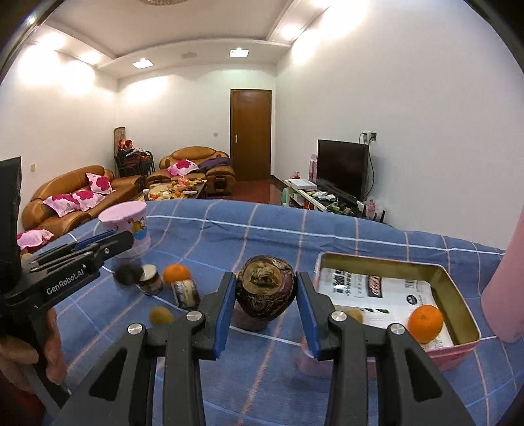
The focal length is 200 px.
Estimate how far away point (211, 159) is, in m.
3.487
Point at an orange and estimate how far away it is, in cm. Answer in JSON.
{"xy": [175, 272], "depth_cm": 24.0}
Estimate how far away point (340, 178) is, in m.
1.669
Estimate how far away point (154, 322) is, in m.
0.177
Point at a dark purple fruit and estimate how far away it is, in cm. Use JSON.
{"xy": [266, 283], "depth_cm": 10.6}
